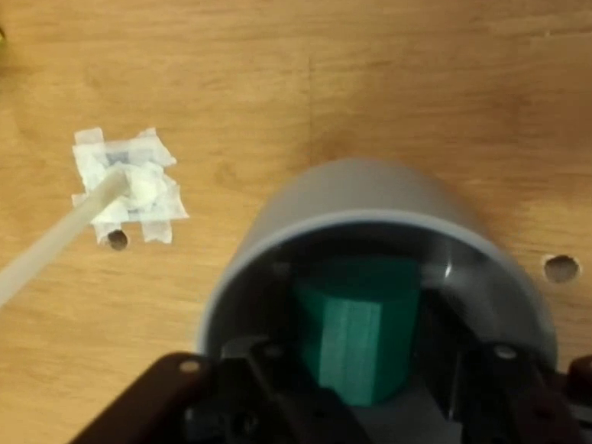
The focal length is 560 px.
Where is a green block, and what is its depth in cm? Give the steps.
Position in the image: (356, 292)
Edges: (299, 330), (414, 330)
Apparent span = 414 - 299 = 115 px
Real span ≈ 3.1 cm
Depth = focal length · real span / apparent span = 560 · 3.1 / 115 = 15.1 cm
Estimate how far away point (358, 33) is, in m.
0.17
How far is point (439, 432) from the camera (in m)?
0.15
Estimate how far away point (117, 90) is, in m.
0.20
